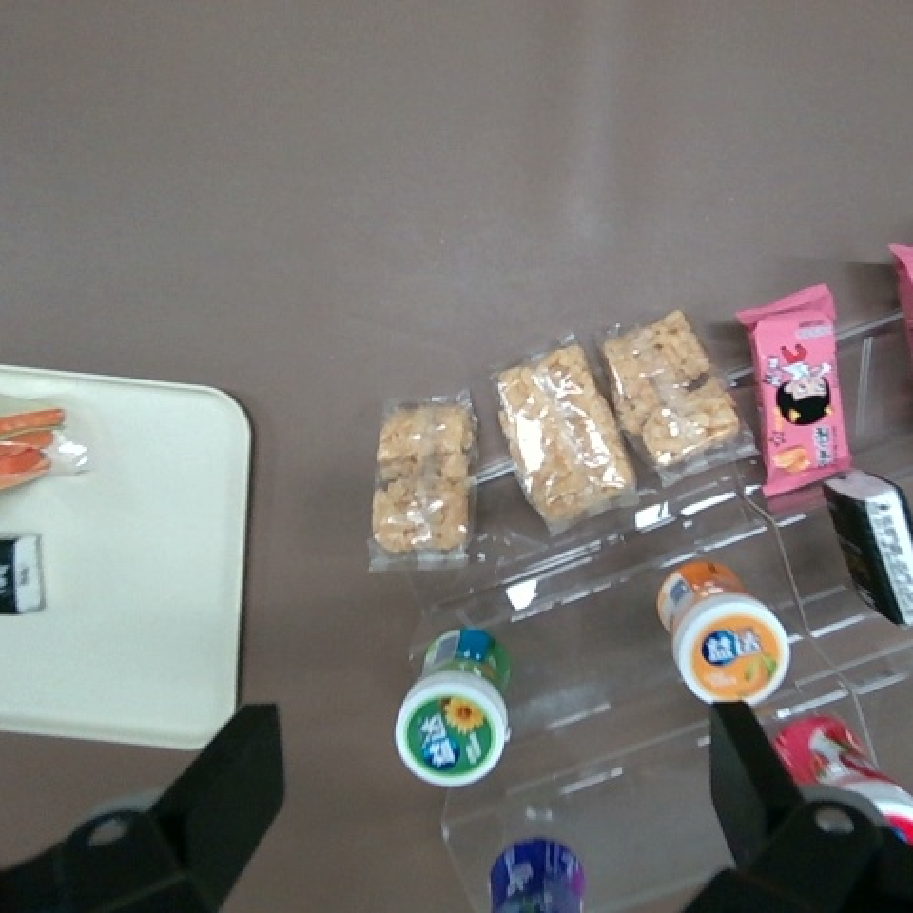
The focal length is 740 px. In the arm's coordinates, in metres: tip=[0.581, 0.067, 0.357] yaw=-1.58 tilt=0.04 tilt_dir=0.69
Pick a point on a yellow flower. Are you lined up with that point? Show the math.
Yellow flower: at (461, 714)
Spot straight below the gripper: (547, 490)
Gap right in the picture ≈ -0.040 m
Gap up in the picture ≈ -0.091 m
Picture right, in the arm's axes = (cos(yaw), sin(yaw)) = (cos(-1.58), sin(-1.58)) = (-0.009, -1.000)
Picture up, in the arm's axes = (-sin(yaw), cos(yaw)) = (1.000, -0.009)
Move = gap right × picture right + gap up × picture up = -0.040 × (-0.009, -1.000) + (-0.091) × (1.000, -0.009) = (-0.091, 0.041) m
Target = tip + move = (0.581, 0.067) + (-0.091, 0.041) = (0.490, 0.108) m
Distance to move = √((-0.091)² + 0.041²) = 0.100 m
Lined up (within 0.02 m)? 0.100 ≥ 0.02, so no
